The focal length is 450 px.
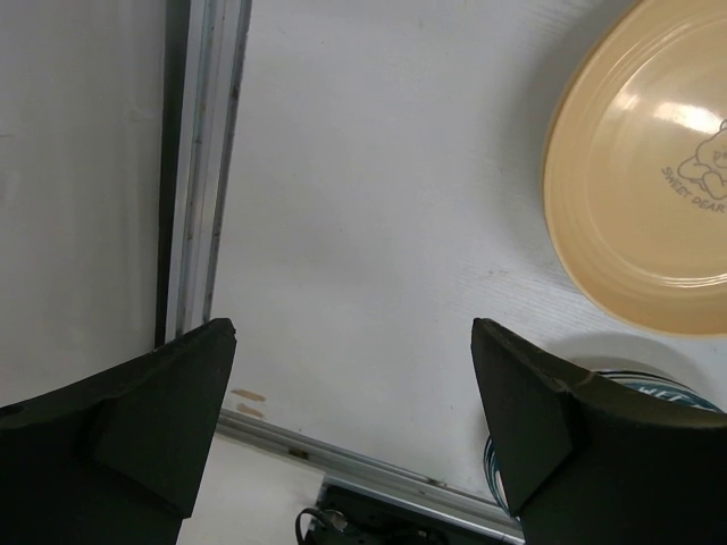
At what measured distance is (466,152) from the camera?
274 mm

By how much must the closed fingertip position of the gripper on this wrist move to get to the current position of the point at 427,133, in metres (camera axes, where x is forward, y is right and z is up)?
(0.123, 0.043, 0.106)

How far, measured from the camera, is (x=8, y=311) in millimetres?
289

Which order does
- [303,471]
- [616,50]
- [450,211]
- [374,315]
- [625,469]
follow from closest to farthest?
[625,469] < [616,50] < [450,211] < [374,315] < [303,471]

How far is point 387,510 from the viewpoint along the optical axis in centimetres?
43.3

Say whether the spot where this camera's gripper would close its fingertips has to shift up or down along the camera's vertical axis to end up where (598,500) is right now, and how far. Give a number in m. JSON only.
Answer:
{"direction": "down", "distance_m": 0.018}

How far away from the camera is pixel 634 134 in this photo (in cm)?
24.3

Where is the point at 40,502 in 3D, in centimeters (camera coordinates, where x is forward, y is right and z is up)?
(6.4, -4.8, -3.3)

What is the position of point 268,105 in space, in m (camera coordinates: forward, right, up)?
(0.282, -0.063, 0.111)

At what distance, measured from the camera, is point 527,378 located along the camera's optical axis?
3.72 inches

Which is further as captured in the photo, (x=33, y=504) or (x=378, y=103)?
(x=378, y=103)

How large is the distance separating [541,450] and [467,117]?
22.1cm

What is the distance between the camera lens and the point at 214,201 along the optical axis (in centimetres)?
33.0

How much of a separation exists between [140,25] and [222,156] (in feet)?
0.312

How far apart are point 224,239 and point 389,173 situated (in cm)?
13.5

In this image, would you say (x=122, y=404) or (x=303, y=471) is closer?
(x=122, y=404)

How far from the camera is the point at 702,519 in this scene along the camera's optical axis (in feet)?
0.165

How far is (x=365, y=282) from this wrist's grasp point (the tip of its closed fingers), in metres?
0.177

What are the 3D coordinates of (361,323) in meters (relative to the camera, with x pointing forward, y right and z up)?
(0.342, -0.004, -0.034)

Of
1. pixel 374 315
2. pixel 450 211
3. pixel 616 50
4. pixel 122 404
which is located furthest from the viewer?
pixel 374 315

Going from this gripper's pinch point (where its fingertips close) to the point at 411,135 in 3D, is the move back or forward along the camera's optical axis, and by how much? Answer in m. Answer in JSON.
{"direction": "forward", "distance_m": 0.125}

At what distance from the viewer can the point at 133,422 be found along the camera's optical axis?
88 millimetres

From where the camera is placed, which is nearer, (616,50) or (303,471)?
(616,50)

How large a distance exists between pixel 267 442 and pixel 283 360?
0.338 ft

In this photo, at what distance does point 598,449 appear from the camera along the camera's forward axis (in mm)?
66

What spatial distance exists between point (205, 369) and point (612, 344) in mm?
289

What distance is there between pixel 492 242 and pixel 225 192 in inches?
7.49
